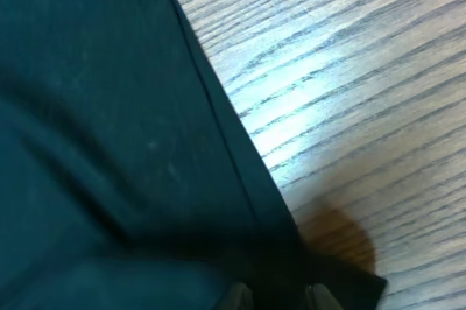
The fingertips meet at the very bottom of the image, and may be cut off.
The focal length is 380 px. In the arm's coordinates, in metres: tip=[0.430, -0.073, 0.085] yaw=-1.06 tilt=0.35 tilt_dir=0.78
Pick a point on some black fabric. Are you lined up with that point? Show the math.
Black fabric: at (94, 195)
Where the gripper would land: (294, 219)
Gap right in the picture ≈ -0.105 m
Gap up in the picture ≈ 0.009 m
Picture right, in the arm's axes = (cos(yaw), sin(yaw)) = (cos(-1.06), sin(-1.06)) = (0.489, -0.872)
Picture up, in the arm's axes = (-sin(yaw), cos(yaw)) = (0.872, 0.489)
Move = gap right × picture right + gap up × picture up = -0.105 × (0.489, -0.872) + 0.009 × (0.872, 0.489) = (-0.043, 0.096) m
Goal = tip + move = (0.430, -0.073) + (-0.043, 0.096) = (0.387, 0.023) m
Distance to move = √((-0.043)² + 0.096²) = 0.105 m
Lined up (within 0.02 m)? 0.105 ≥ 0.02, so no
